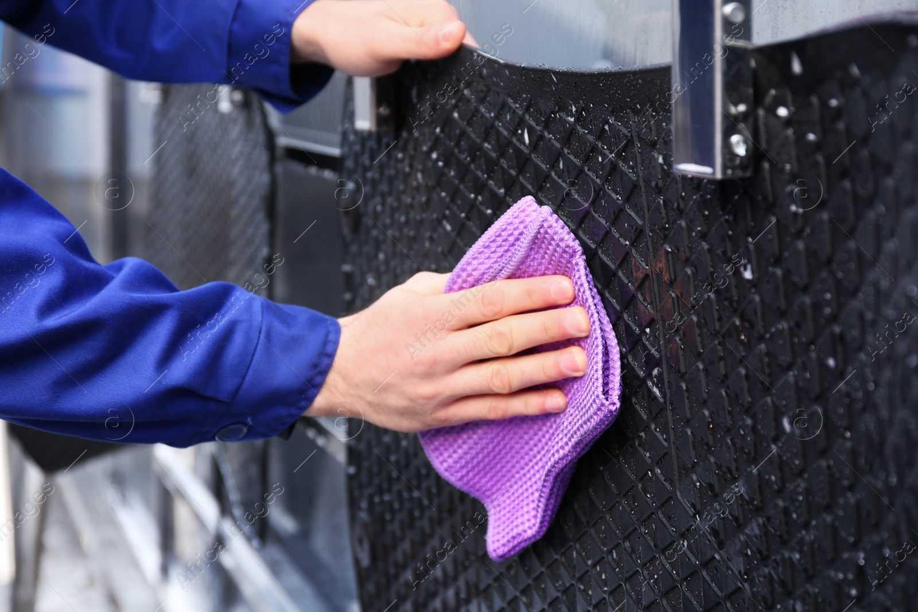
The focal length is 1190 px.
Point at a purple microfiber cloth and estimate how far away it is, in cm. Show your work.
Location: (538, 441)
Edges: (513, 554), (546, 207)
Size in the image = √((546 − 513)² + (554 − 207)²) = 349 px
Actual size ≈ 24.0 cm
Distance from the camera = focal length × actual size / size in the image = 1190 × 24.0 / 349 = 81.8 cm
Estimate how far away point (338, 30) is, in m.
0.977
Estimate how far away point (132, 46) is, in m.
1.127
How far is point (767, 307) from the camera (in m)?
0.686
